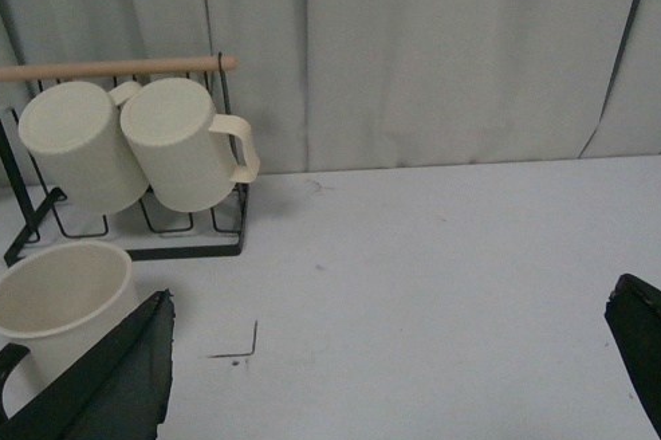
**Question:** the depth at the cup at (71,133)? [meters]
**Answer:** roughly 0.42 m

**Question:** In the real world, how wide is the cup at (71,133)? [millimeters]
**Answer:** roughly 69 mm

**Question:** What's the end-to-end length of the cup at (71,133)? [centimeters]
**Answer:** roughly 12 cm

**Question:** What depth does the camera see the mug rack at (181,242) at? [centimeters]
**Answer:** roughly 53 cm

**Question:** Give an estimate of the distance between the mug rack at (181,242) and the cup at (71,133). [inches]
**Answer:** roughly 6 in

